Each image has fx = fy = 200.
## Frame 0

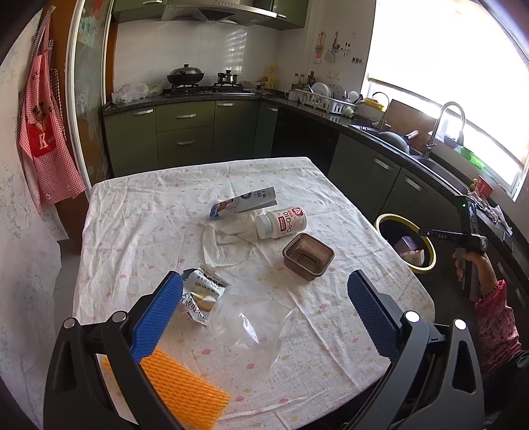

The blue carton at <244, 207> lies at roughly 14.2 inches from the camera.
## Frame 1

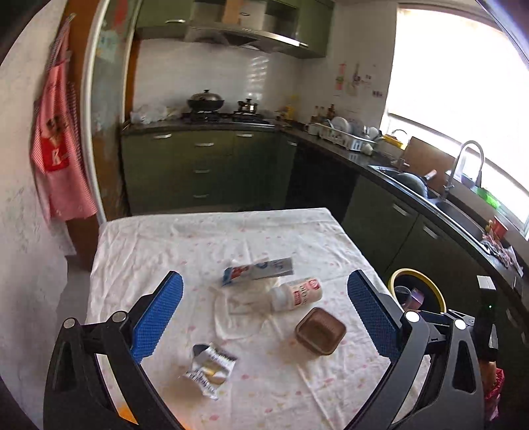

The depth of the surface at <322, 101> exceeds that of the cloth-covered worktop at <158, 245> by 50.6 inches.
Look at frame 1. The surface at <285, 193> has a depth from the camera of 66.0 inches.
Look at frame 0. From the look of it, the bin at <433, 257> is 16.9 inches from the camera.
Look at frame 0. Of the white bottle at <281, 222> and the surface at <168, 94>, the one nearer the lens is the white bottle at <281, 222>.
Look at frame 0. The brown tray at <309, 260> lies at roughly 12.9 inches from the camera.
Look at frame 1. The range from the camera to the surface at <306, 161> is 54.1 inches.
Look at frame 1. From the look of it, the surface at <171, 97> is 58.5 inches from the camera.
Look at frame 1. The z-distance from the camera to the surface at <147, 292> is 11.6 inches.
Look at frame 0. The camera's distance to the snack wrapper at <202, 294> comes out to 9.2 inches.
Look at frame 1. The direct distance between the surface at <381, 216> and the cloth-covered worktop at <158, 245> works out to 37.5 inches.
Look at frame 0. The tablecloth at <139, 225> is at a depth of 13.0 inches.
